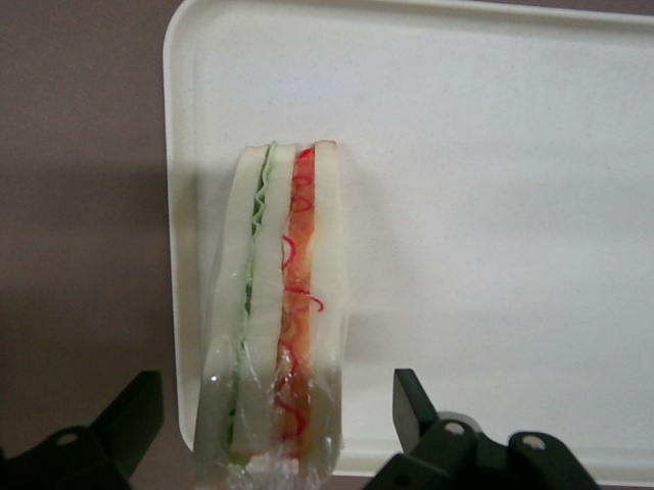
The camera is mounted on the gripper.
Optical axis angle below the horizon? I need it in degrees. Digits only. 75
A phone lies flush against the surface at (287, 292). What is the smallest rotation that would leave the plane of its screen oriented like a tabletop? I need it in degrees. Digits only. 46
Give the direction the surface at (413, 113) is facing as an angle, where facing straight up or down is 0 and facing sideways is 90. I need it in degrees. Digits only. 0
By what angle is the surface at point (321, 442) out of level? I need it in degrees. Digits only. 38
